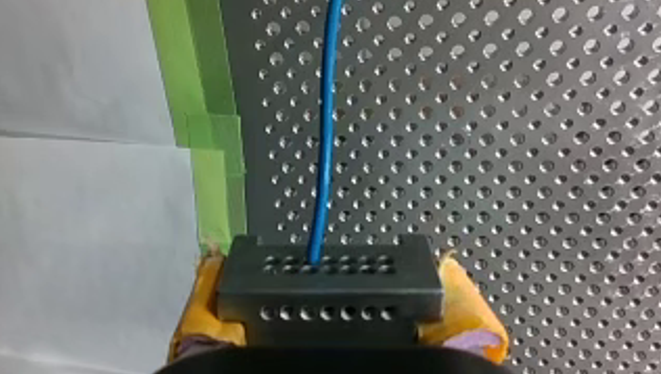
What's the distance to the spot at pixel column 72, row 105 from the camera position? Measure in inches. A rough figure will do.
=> Maybe 18 in.
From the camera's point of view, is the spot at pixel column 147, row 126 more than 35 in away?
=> No
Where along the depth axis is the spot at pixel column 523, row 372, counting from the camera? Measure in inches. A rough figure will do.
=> Looks like 20 in.
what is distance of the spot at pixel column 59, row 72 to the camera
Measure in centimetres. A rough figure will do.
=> The camera is 46 cm from the spot at pixel column 59, row 72.
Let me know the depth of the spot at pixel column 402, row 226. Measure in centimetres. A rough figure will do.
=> It's about 47 cm away.
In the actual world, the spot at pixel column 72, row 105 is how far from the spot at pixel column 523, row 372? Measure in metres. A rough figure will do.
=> Just about 0.41 m.
